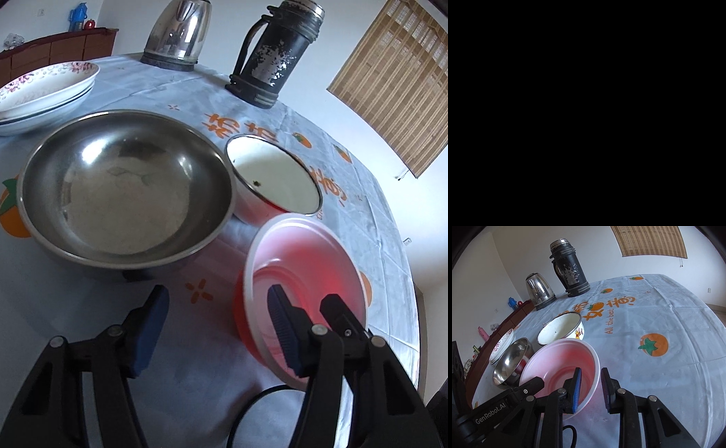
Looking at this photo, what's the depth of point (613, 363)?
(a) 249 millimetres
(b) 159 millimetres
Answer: (b) 159 millimetres
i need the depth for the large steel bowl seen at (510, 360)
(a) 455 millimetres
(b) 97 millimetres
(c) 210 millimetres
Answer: (c) 210 millimetres
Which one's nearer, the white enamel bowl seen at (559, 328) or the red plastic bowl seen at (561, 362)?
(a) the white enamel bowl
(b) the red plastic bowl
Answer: (b) the red plastic bowl
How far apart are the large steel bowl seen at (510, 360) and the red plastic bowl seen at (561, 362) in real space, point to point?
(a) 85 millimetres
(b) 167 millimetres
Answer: (b) 167 millimetres
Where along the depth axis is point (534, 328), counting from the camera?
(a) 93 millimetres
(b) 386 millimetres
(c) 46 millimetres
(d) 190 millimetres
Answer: (b) 386 millimetres
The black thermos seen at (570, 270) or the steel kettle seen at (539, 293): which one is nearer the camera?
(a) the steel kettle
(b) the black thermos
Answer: (b) the black thermos
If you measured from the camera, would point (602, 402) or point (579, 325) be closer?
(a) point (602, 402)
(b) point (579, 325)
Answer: (a) point (602, 402)
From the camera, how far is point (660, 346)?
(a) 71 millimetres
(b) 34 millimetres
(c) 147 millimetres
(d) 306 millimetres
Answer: (c) 147 millimetres
